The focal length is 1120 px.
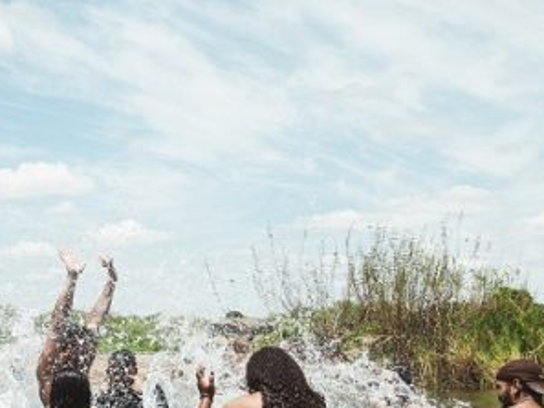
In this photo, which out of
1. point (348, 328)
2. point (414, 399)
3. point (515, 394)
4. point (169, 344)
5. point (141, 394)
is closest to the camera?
point (515, 394)

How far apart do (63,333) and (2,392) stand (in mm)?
3828

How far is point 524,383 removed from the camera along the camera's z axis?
9045mm

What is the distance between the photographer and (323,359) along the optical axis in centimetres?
2168

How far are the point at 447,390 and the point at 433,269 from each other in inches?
102

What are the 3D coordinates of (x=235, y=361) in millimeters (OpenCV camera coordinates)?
(-661, 2859, 20235)

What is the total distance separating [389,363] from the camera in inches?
874

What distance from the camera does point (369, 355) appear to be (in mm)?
23263

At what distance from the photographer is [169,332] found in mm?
20384

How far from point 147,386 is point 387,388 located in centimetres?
340

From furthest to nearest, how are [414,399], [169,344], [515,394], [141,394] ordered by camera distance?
[169,344] → [414,399] → [141,394] → [515,394]

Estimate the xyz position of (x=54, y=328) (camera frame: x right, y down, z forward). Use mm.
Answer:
(-1965, 1124, 9958)

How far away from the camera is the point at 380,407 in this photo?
42.3ft

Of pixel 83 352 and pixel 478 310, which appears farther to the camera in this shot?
pixel 478 310

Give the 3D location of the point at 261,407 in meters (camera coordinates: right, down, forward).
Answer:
(-0.08, 1.49, 8.19)

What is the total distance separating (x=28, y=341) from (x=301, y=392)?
635 centimetres

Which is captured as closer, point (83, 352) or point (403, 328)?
point (83, 352)

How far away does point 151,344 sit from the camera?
108ft

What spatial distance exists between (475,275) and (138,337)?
800 centimetres

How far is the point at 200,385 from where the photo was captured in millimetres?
8404

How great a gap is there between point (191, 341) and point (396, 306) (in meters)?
8.86

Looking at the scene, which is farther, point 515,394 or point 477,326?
point 477,326

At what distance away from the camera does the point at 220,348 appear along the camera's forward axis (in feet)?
59.3
